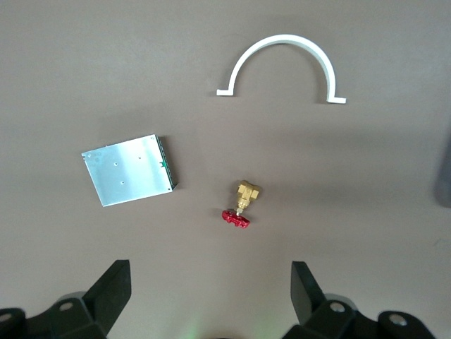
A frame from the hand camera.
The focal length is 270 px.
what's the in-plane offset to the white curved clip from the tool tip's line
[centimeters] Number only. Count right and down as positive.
(+10.1, -23.4)
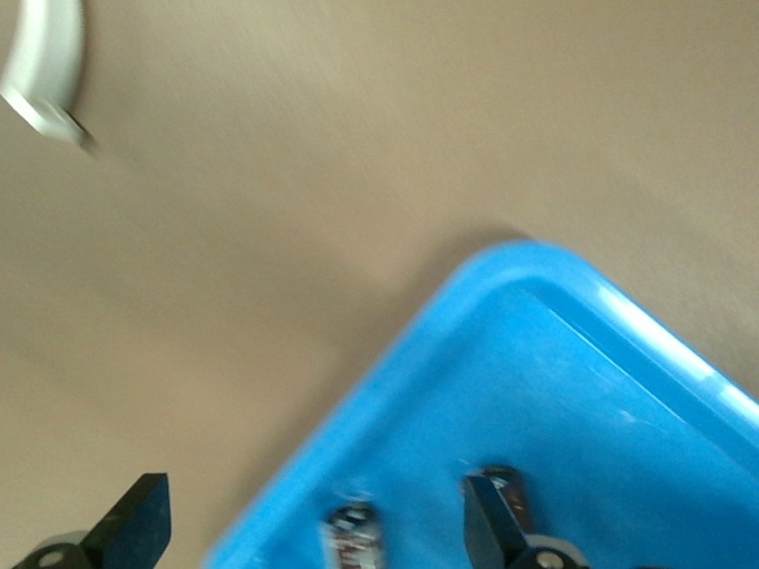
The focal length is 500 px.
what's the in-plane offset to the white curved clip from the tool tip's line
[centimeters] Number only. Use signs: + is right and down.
(-14.4, -17.1)
